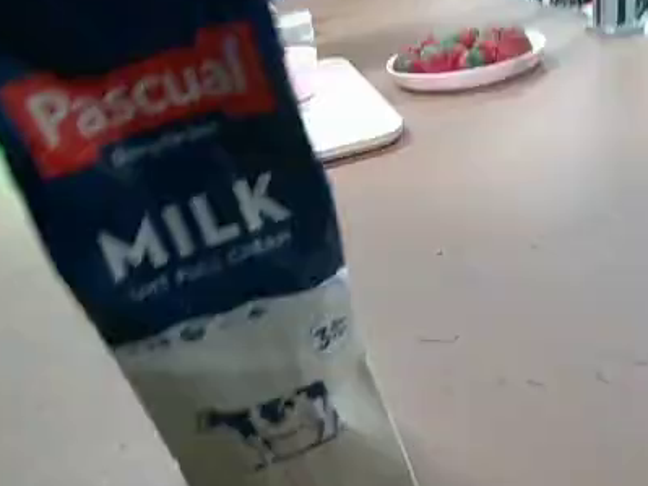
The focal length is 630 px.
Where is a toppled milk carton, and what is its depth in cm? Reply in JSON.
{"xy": [112, 49], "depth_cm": 13.2}
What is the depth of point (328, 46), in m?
1.001
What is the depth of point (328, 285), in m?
0.171
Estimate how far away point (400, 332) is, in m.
0.328
